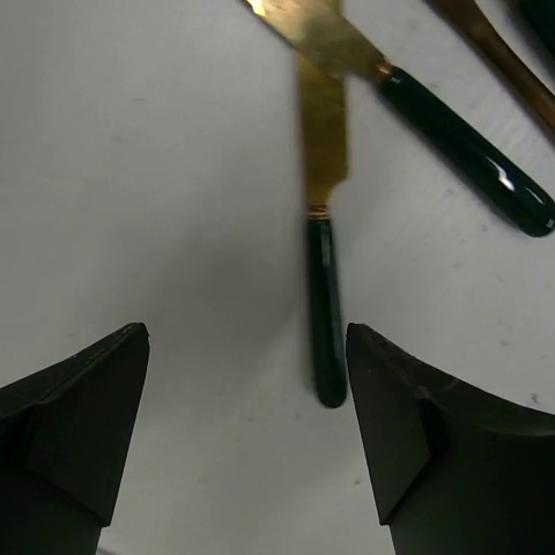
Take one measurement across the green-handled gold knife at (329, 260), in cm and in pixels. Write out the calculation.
Physical size ≈ 12.8 cm
Opposite edges: (320, 69), (337, 406)
Apparent size = √((337 − 320)² + (406 − 69)²) = 337 px
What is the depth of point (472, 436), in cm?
6.0
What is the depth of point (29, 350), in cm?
18.7
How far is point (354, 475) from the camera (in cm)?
21.3
